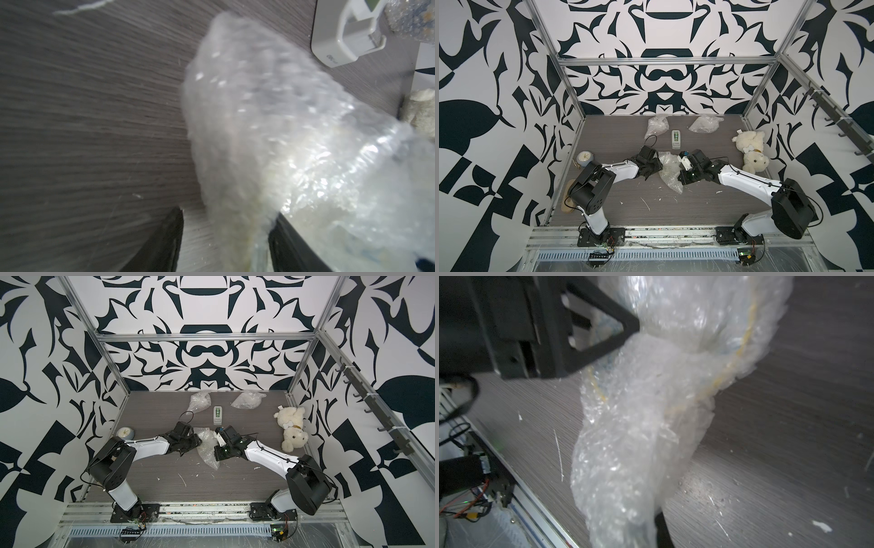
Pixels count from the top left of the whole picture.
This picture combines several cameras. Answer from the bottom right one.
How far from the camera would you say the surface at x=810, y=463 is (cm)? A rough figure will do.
Around 12 cm.
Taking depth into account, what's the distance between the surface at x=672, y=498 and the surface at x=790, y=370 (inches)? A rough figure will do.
Around 6 in.
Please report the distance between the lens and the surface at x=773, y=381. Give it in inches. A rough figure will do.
Around 5 in.
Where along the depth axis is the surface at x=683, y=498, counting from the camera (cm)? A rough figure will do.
Around 16 cm.
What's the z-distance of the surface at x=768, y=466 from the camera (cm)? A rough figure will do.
Around 13 cm.
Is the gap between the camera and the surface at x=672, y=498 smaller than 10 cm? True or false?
False.
